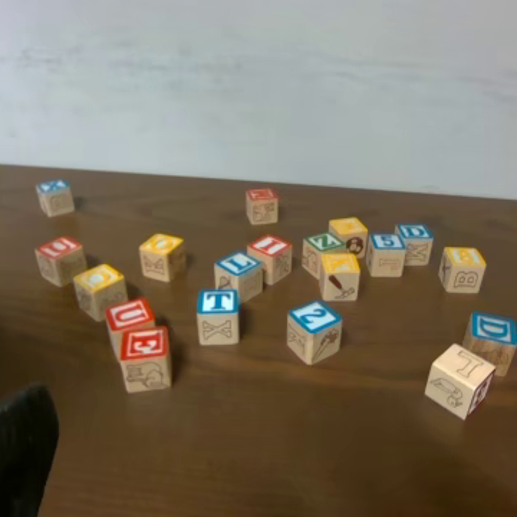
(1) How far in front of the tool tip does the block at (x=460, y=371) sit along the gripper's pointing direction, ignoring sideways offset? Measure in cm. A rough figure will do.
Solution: 17
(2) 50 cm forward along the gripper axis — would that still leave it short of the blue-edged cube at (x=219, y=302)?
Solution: No
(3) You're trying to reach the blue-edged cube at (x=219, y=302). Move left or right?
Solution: left
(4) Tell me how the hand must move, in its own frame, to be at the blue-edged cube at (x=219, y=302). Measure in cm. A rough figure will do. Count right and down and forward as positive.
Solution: (-5, 10, 23)
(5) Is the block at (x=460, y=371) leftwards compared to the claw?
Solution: No
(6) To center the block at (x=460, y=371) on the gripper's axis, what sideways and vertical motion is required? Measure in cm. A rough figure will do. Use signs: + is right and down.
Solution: (11, 12)
